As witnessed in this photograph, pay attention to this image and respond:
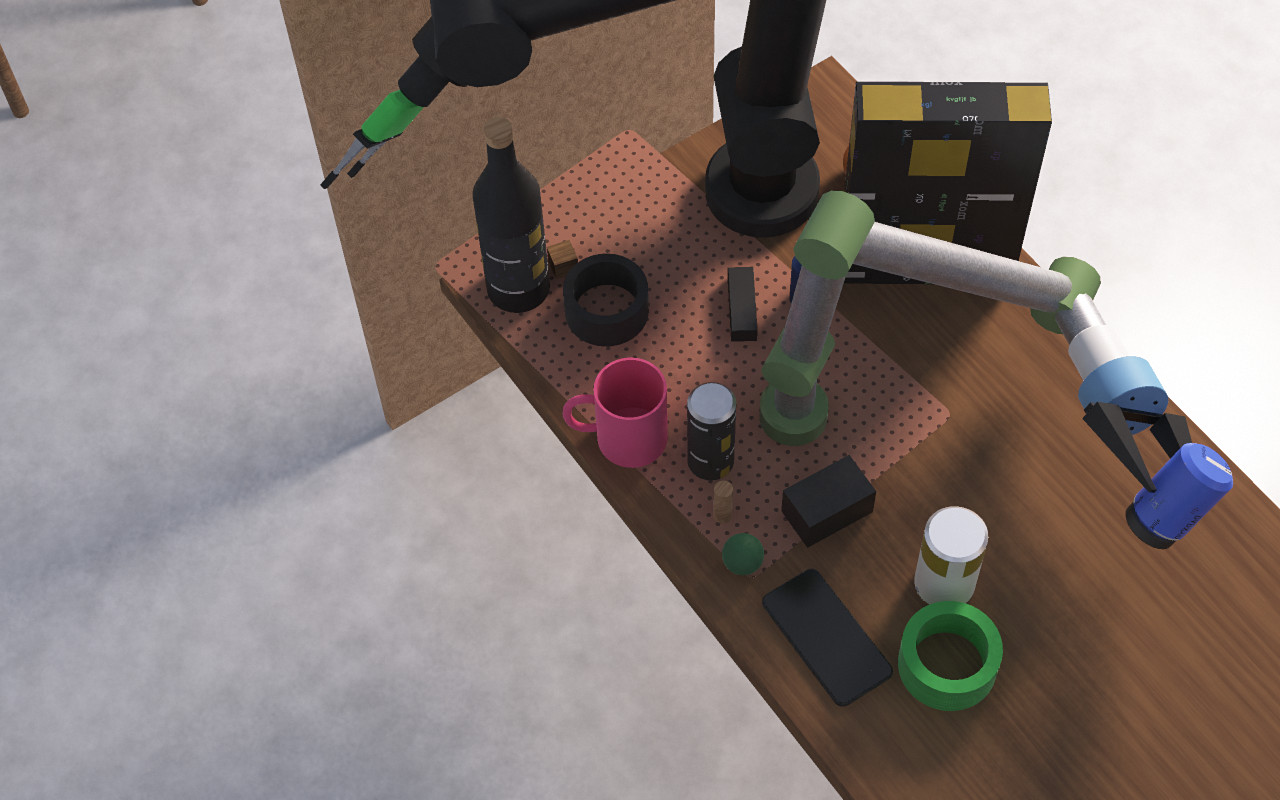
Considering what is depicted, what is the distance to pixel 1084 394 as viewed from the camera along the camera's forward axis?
216.4cm

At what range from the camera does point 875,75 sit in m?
3.521

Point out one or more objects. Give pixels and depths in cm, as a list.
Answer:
- block (828, 501): 221.4 cm

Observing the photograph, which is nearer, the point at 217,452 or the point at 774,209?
the point at 774,209

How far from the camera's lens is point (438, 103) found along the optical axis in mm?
2640

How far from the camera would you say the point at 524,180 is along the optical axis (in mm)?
2238

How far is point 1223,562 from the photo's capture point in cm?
222.1

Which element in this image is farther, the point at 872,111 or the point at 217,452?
the point at 217,452

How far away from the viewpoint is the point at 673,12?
9.210 ft

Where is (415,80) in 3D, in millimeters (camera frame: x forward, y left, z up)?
(2283, 253, 360)

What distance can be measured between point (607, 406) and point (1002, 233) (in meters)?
0.495

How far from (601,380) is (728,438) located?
157mm

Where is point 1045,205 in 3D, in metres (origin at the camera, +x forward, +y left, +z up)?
(3.369, -0.674, 0.323)

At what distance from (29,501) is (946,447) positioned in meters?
1.529

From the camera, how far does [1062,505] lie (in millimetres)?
2261

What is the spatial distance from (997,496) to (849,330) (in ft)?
0.890

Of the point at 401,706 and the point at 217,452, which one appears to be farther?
the point at 217,452

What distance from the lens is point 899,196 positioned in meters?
2.271
